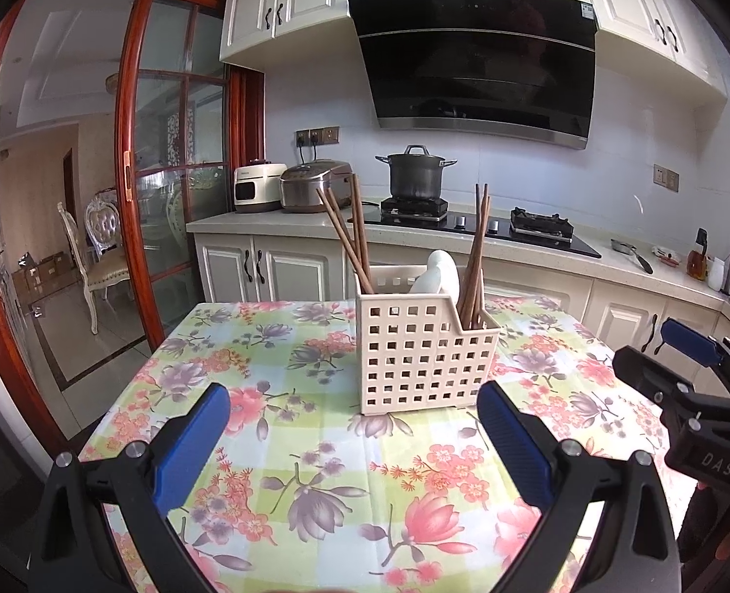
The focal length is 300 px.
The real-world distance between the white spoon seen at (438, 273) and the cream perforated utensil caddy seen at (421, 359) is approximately 8.6 centimetres.
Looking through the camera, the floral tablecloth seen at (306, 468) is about 25.1 centimetres away.
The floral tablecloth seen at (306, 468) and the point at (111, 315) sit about 290.9 centimetres from each other.
